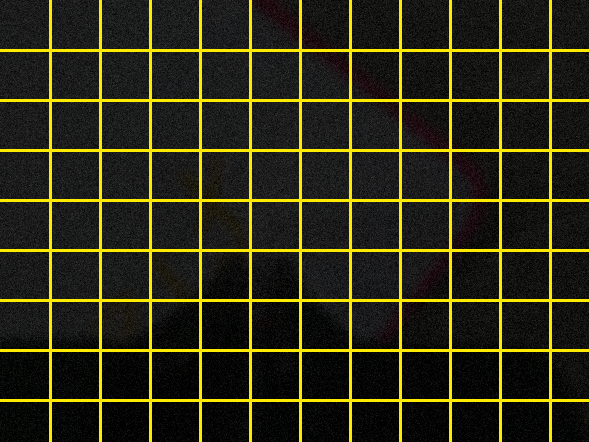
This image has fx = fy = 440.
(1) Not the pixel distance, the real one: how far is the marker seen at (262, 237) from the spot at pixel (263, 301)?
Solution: 50 mm
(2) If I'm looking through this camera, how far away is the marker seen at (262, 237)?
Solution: 161 mm
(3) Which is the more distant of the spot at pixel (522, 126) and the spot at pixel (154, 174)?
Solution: the spot at pixel (522, 126)
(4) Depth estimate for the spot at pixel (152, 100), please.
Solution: 161 mm
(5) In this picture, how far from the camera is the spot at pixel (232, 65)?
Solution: 162 mm
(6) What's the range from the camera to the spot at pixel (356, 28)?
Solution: 308 mm
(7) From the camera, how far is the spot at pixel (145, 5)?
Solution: 149 mm
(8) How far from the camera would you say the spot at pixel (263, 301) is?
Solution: 113 mm
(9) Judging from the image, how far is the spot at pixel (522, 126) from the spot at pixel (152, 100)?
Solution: 218 mm
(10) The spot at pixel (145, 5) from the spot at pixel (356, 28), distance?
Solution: 195 mm
